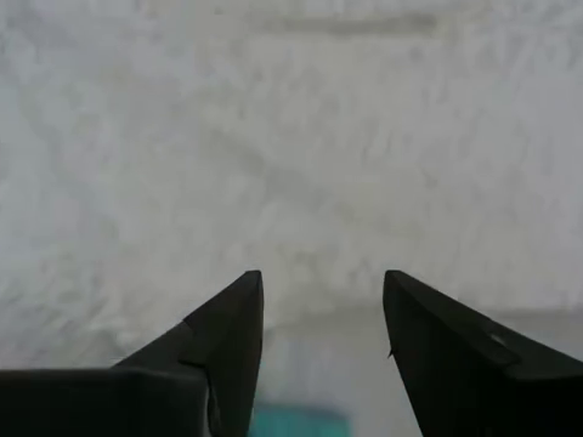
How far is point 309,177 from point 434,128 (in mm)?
102

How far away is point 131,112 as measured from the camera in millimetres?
294

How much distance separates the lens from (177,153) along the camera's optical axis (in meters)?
0.291

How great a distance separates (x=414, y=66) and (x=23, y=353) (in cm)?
35.9

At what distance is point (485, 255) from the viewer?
0.288 m

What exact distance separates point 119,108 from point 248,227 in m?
0.134

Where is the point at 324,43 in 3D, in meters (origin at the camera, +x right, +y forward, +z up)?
(0.025, 0.301, 0.134)

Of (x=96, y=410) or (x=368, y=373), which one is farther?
(x=368, y=373)

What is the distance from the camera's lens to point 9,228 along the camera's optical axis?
0.286 meters

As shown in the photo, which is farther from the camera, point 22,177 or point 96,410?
point 22,177

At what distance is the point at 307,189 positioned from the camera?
0.288m

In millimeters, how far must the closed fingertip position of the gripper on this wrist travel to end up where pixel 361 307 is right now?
182

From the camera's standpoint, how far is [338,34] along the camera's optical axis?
0.302m

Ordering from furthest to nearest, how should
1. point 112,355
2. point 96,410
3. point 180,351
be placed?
point 112,355 > point 180,351 > point 96,410

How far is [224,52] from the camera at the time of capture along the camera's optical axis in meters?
0.299

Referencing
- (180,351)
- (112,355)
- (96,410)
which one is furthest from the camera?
(112,355)

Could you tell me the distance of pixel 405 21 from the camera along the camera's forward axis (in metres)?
0.305

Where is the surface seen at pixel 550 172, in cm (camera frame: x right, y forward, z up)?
(19.4, 29.5, 3.4)

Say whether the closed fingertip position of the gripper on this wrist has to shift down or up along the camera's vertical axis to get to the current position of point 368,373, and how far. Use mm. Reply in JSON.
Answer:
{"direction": "down", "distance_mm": 89}

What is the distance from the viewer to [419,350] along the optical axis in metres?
0.080

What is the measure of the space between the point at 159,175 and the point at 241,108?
7.8cm

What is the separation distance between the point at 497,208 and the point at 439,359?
0.255m

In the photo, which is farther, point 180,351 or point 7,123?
point 7,123

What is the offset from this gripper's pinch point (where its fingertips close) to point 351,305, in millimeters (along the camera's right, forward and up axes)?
(34, 172, -42)

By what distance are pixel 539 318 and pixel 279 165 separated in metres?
0.219

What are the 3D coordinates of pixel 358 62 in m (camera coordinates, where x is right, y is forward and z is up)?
(0.051, 0.300, 0.118)

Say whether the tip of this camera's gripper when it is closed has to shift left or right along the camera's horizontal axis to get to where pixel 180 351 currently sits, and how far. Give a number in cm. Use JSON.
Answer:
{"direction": "left", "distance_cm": 2.7}
